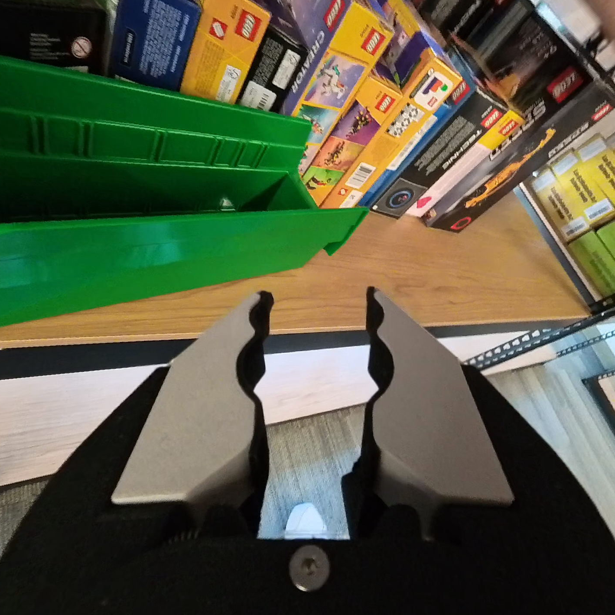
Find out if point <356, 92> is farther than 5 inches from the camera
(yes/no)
yes
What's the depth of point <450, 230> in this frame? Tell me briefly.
Approximately 24.5 inches.
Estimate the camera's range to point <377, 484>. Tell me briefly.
Estimated at 2.8 inches.
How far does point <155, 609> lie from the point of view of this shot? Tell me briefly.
About 1.8 inches.
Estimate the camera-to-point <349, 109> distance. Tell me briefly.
13.1 inches from the camera.
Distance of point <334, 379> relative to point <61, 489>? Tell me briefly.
40.6 inches
